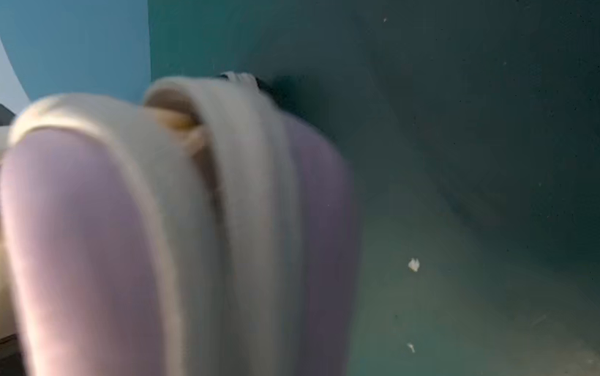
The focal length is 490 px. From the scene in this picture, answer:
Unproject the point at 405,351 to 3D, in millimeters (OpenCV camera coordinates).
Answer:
(49, 74, 246)

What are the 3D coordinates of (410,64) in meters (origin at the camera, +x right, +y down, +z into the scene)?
(0.045, -0.049, 0.237)

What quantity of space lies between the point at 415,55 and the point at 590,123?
3.10 inches

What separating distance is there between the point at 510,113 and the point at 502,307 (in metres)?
0.067

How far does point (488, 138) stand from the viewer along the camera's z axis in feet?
0.674

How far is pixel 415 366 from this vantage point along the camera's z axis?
0.790 feet

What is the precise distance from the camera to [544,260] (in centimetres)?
18.8

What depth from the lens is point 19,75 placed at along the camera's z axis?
1.999ft

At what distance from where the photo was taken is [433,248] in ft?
0.754

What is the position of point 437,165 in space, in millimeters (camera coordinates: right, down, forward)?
(55, -8, 226)

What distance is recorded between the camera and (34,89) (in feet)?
2.035

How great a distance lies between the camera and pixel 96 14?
65.0 cm

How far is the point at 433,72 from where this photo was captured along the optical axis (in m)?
0.226

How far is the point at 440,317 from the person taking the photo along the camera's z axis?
227 mm
